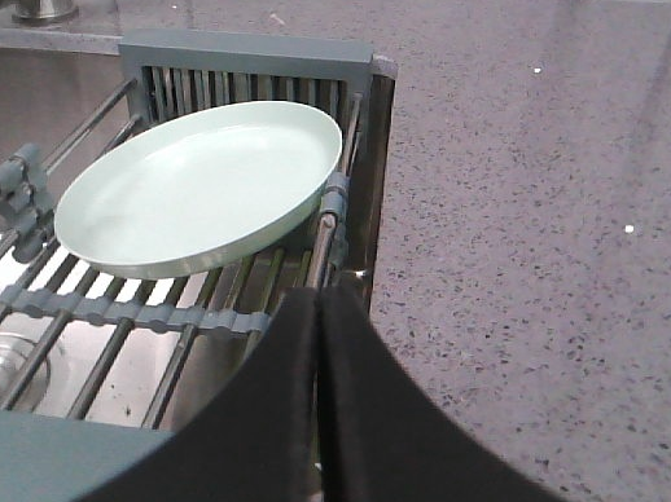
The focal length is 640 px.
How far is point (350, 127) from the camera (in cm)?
43.4
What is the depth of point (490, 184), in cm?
31.4
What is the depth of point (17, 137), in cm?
55.6
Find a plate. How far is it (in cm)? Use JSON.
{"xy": [202, 188], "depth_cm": 41.2}
